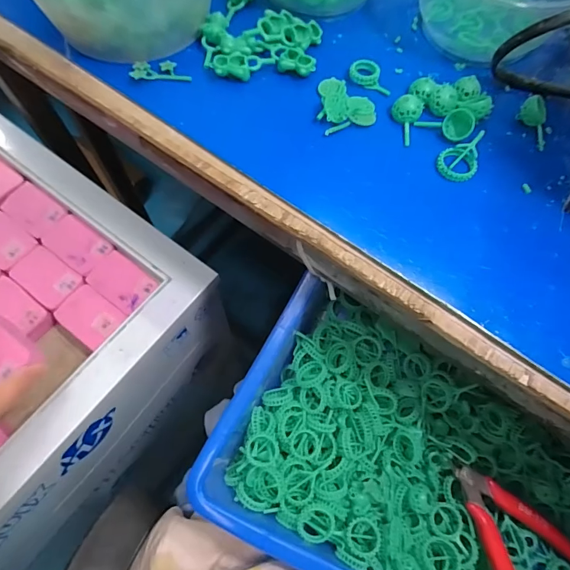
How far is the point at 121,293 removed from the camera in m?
0.410

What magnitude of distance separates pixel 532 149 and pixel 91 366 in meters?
0.399

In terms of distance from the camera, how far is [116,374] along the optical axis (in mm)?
361

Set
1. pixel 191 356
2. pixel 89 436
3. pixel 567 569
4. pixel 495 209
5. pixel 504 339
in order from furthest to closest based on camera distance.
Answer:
pixel 191 356, pixel 89 436, pixel 567 569, pixel 495 209, pixel 504 339

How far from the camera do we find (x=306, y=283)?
303 millimetres

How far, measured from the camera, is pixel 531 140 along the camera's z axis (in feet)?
0.920

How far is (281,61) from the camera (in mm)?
293

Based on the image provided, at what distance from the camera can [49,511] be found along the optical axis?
0.393 m

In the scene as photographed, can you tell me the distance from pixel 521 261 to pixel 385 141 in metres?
0.118

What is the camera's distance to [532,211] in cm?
25.6

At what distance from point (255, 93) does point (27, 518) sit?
421 mm

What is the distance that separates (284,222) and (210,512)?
0.212 metres

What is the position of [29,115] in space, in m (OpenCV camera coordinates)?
(-0.297, -0.197, 0.463)

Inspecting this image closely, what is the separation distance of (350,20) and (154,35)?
15.9 centimetres

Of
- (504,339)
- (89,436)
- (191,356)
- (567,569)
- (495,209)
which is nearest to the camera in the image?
(504,339)

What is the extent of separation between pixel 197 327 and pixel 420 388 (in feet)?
0.807

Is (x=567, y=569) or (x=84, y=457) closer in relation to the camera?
(x=567, y=569)

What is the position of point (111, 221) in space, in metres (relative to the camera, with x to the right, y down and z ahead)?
(-0.190, -0.069, 0.435)

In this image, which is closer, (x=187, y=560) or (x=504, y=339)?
(x=504, y=339)

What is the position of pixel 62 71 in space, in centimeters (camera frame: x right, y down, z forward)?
(-16.8, -16.1, 30.1)

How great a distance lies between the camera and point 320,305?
0.361 metres

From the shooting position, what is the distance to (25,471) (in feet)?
1.072

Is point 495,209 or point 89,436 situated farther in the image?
point 89,436
